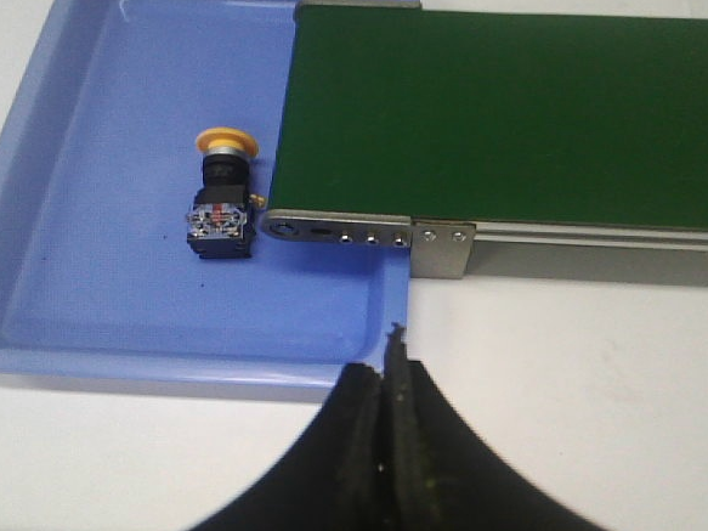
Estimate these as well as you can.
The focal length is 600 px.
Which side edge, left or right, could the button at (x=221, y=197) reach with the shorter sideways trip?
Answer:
left
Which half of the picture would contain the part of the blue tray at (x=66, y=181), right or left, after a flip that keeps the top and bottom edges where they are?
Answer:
right
